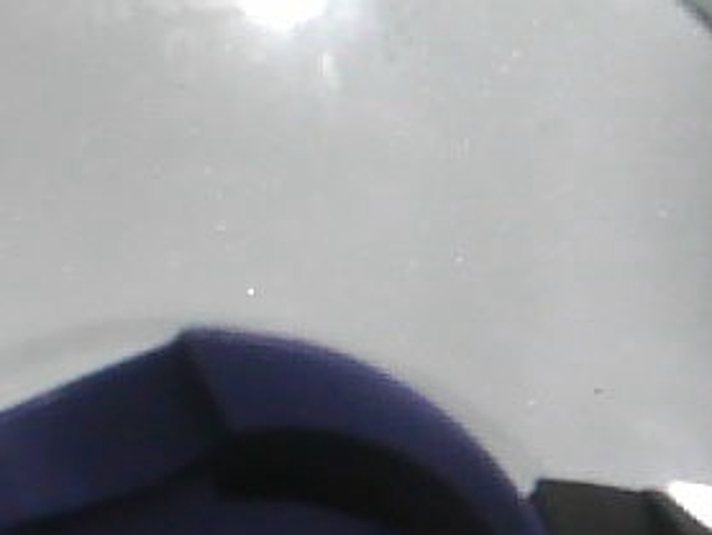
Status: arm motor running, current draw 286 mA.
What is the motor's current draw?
The motor's current draw is 286 mA.

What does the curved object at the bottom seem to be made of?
It seems to be made of plastic.

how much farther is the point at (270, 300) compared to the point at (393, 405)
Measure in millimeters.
155 mm.

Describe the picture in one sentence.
A blurry close-up shows a dark purple-blue curved object at the bottom, against a pale grey, speckled surface with a bright glare at the top.

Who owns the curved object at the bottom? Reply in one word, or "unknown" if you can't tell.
Unknown

